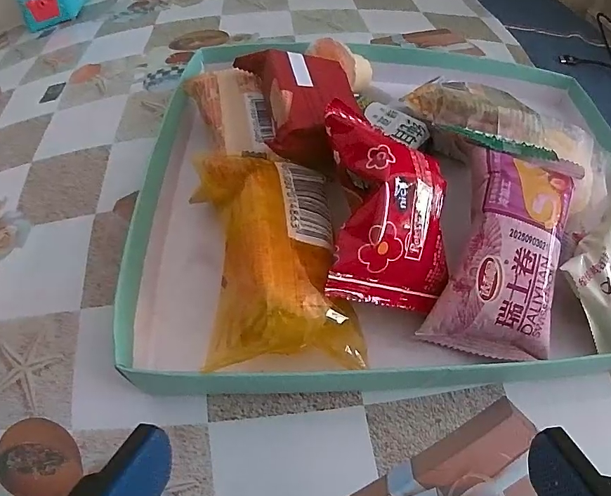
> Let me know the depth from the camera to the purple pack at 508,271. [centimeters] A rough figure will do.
16 centimeters
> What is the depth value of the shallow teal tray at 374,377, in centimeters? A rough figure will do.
16 centimeters
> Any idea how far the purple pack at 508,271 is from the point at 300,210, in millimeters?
88 millimeters
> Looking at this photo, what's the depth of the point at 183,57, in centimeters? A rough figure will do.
33 centimeters
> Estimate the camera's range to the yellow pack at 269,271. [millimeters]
157 millimeters
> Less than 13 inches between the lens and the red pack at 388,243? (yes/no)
yes
